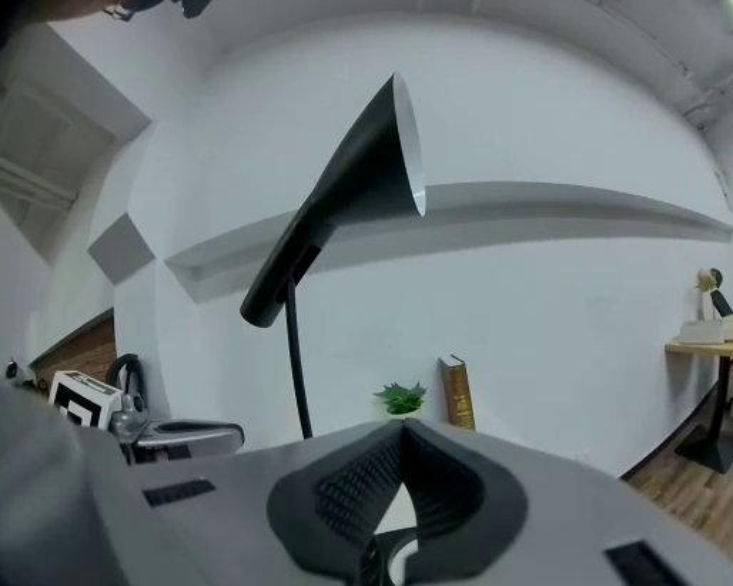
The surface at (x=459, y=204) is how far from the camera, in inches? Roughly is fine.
Roughly 28 in.
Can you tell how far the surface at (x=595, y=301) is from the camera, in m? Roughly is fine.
It's about 0.59 m away.
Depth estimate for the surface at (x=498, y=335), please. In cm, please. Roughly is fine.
The camera is 64 cm from the surface at (x=498, y=335).
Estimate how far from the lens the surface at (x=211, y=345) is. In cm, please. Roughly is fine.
Estimated at 77 cm.
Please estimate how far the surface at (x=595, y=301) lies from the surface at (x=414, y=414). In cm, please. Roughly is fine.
~86 cm
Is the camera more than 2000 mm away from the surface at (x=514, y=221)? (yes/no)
No
